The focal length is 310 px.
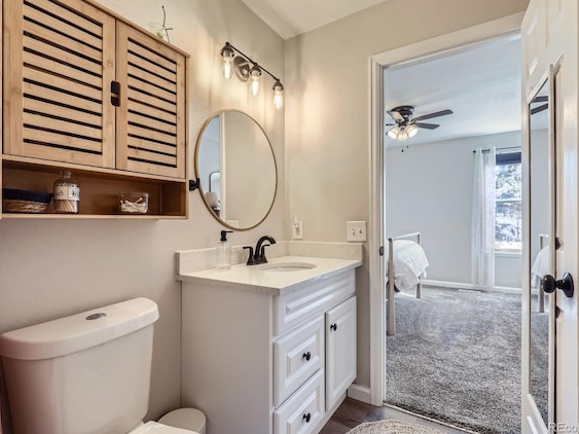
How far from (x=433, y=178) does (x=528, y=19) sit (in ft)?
13.3

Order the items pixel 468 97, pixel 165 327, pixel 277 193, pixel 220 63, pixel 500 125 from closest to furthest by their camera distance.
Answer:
pixel 165 327 → pixel 220 63 → pixel 277 193 → pixel 468 97 → pixel 500 125

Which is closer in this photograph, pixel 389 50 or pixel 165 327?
pixel 165 327

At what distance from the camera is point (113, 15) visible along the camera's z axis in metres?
1.07

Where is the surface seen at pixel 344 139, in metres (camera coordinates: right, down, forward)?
(0.36, -0.51, 2.06)

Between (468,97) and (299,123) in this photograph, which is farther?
(468,97)

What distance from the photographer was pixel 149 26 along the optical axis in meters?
1.37

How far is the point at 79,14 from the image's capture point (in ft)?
3.22

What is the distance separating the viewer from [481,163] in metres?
4.76

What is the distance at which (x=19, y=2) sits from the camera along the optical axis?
839mm

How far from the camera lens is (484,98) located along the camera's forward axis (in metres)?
3.35

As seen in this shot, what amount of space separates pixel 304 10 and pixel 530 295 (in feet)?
6.70

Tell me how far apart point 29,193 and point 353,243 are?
1635 millimetres

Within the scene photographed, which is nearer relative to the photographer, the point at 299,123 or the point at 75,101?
the point at 75,101

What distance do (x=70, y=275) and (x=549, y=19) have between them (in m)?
1.95

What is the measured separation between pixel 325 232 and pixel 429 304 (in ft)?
8.71

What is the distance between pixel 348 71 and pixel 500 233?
4.10m

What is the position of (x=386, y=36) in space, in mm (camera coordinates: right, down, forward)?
(594, -1113, 1934)

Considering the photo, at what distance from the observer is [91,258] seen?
1182 mm

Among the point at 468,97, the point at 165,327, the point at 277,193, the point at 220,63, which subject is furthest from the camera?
the point at 468,97

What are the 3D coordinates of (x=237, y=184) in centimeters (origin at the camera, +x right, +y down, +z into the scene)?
(-32, -20, 188)

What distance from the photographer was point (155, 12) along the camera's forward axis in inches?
55.8

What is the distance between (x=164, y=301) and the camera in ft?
4.72
